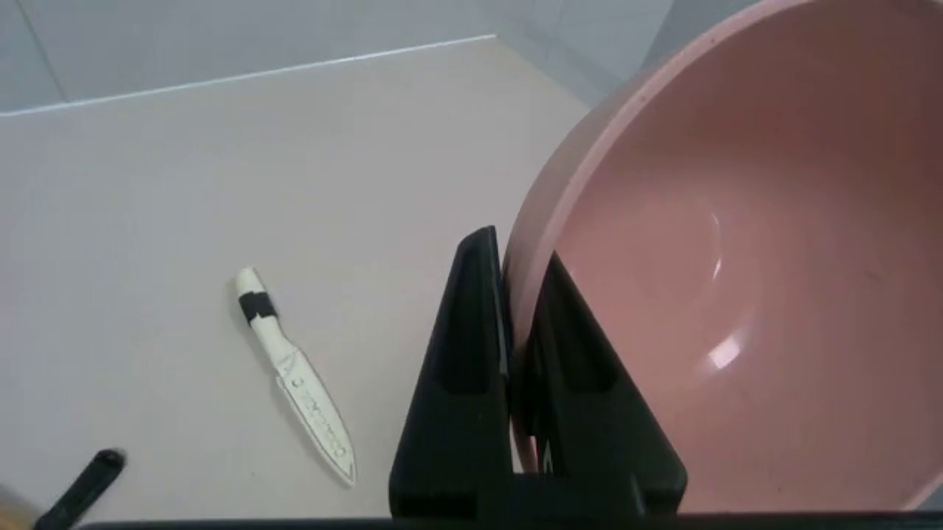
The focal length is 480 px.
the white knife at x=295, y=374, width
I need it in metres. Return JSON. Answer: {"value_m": 0.027}
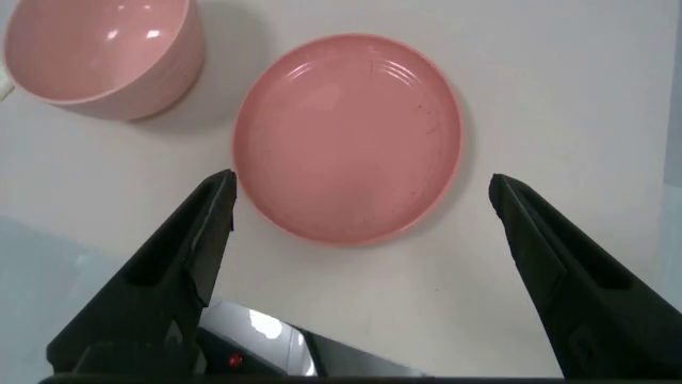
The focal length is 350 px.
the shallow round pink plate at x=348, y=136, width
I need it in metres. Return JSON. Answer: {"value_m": 0.180}
